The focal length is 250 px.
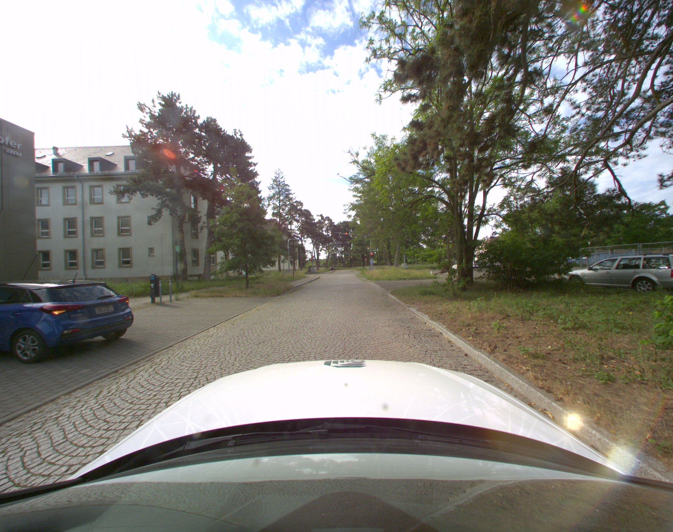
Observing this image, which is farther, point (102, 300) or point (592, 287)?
point (592, 287)

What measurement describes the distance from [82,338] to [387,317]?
6.78m

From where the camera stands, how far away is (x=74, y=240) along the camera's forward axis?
2757 cm

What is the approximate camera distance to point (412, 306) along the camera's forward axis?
28.2ft

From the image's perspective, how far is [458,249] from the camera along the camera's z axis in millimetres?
11079

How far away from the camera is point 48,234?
28898 millimetres

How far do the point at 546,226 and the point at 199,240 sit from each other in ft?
115

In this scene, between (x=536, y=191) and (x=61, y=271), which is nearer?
(x=536, y=191)

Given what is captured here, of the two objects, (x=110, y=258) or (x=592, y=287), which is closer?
(x=592, y=287)

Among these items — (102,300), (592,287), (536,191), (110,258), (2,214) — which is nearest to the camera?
(102,300)

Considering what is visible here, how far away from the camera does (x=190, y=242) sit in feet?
101

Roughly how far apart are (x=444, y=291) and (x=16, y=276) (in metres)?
23.4

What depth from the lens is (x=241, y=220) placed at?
53.0 feet

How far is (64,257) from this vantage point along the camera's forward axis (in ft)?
90.5

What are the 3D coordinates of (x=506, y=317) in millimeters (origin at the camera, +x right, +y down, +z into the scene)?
(3575, 1137, 5431)

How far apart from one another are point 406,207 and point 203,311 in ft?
33.4

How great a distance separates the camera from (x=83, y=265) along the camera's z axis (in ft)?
89.9

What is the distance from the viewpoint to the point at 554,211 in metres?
8.71

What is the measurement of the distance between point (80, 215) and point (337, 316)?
3536 cm

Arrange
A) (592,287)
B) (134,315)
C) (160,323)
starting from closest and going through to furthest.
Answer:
(134,315) < (160,323) < (592,287)

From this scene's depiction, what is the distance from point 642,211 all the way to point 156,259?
35489 mm

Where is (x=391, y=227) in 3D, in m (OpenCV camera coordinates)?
(2.72, -1.98, 13.60)

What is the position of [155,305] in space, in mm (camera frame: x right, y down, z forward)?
(-8475, 1850, 11479)
